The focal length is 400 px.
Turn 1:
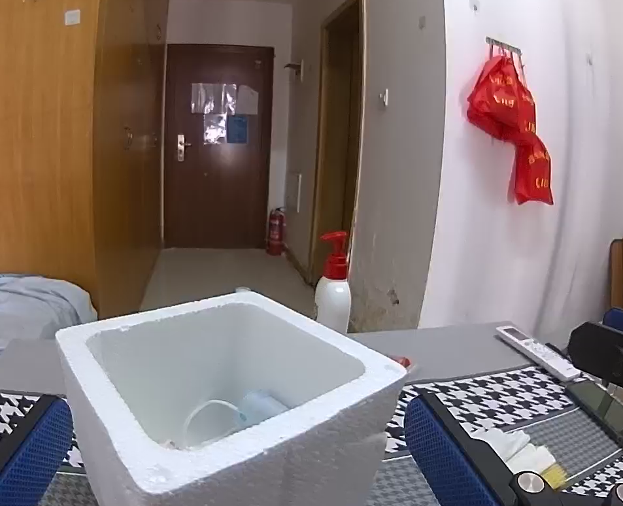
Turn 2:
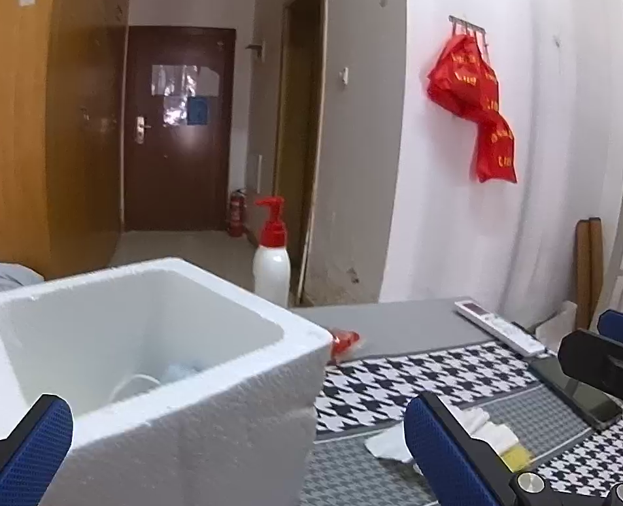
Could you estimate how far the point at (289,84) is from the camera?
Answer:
8.9 feet
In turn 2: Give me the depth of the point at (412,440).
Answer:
0.3 feet
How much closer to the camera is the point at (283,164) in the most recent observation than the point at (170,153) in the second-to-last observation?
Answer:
2.5 feet
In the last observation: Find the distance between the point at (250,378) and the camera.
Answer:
0.6 feet
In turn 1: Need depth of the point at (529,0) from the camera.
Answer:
4.5 feet
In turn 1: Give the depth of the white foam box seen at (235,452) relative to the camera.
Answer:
0.5 feet
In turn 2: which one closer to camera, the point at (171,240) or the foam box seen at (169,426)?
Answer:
the foam box seen at (169,426)
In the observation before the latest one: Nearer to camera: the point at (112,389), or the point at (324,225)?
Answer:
the point at (112,389)
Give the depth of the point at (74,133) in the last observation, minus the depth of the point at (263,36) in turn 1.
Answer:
-6.7 feet
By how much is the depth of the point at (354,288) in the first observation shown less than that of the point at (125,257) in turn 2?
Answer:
2.1 feet
